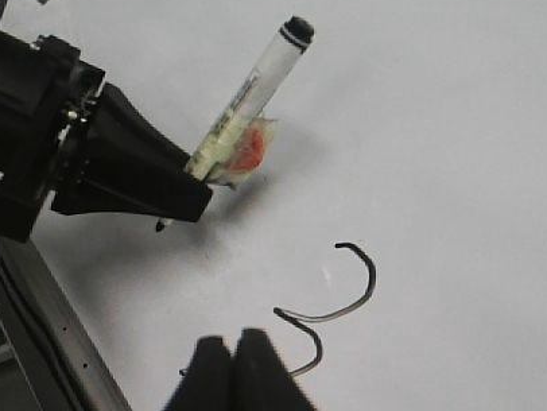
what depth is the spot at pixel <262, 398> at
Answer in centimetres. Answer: The spot at pixel <262, 398> sits about 8.8 cm away.
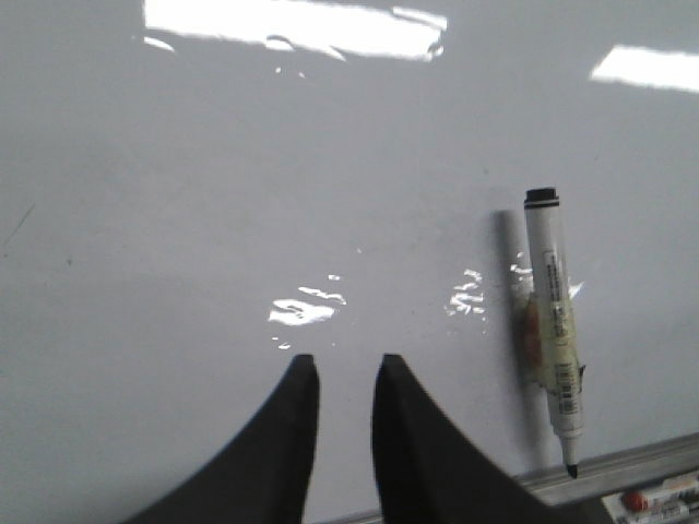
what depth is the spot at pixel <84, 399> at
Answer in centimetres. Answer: The spot at pixel <84, 399> sits about 19.3 cm away.
